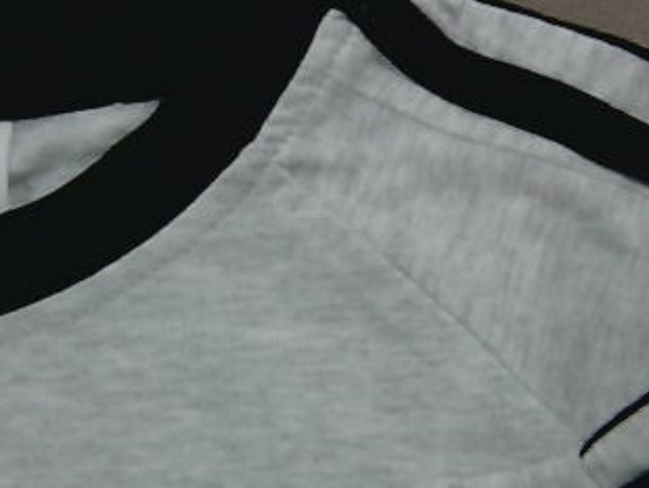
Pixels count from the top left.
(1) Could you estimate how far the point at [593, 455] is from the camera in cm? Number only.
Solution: 17.7
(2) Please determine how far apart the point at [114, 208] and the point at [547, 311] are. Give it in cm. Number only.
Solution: 9.0
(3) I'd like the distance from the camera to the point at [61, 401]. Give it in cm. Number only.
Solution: 19.7
